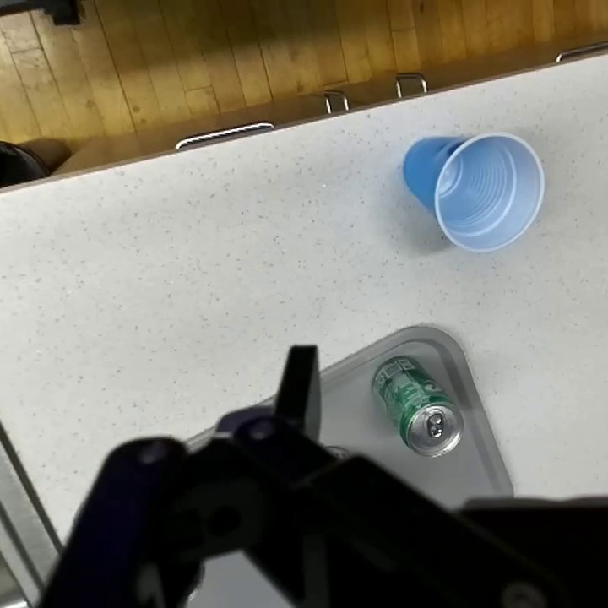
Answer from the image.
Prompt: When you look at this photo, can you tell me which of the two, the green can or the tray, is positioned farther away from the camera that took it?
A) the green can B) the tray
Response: B

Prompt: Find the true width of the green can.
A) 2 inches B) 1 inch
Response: A

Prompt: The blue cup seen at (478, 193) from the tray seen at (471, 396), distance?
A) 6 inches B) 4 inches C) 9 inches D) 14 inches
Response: C

